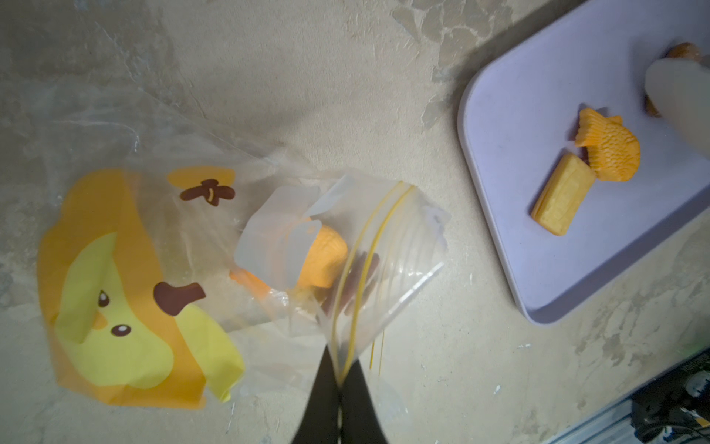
[request] Tell me how long the orange fish cookie @ <612, 145> is, end to end.
[reply] 6.8 cm
[request] depth from camera for the lilac tray @ <580, 65>
[reply] 18.7 cm
[request] How far is the rectangular yellow biscuit @ <573, 176> from where the picture was taken?
[reply] 19.8 cm
